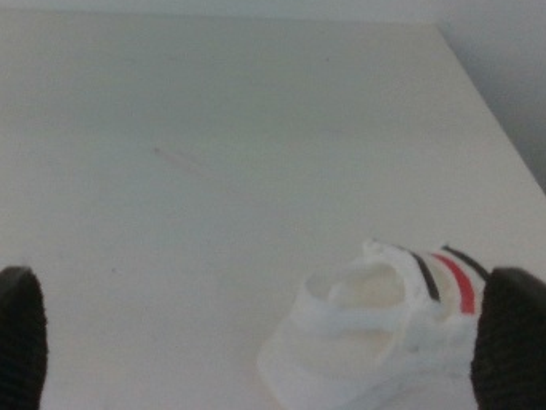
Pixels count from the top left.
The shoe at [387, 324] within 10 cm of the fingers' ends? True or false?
false
